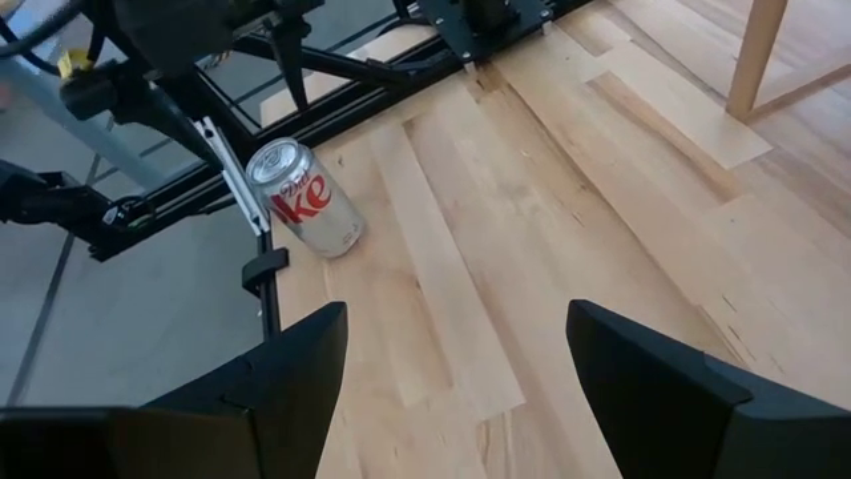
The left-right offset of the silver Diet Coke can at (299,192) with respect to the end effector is 119 millimetres to the left.
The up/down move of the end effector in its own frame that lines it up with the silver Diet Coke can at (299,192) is 37 millimetres down.
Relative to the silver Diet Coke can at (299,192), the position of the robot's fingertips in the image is lower.
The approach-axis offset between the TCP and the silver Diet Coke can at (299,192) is 277 millimetres.
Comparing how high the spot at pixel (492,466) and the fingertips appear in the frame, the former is lower.
